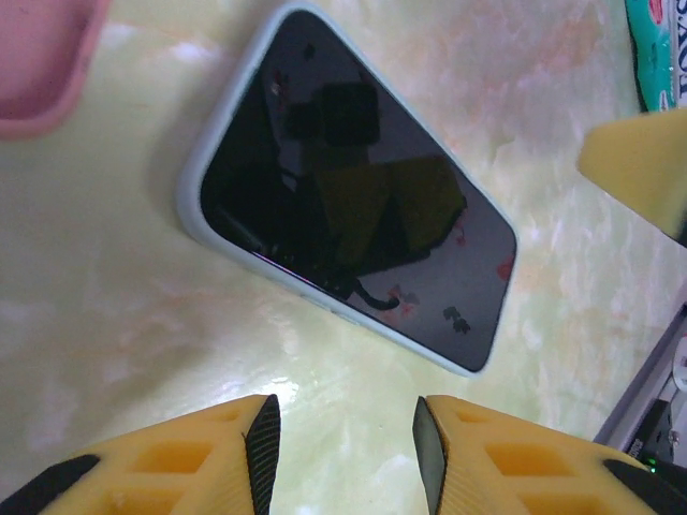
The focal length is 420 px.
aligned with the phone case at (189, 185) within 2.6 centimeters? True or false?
False.
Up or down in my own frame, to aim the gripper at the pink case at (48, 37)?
up
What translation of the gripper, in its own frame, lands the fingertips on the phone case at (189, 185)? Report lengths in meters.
left 0.038, up 0.039, forward 0.025
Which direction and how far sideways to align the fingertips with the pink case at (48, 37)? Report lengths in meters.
left 0.063
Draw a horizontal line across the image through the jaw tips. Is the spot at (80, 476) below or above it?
Below.
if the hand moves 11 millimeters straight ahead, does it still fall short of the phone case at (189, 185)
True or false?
True.
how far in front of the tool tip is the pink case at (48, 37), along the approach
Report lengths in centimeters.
2.8
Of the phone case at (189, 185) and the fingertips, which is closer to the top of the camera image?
The phone case at (189, 185).
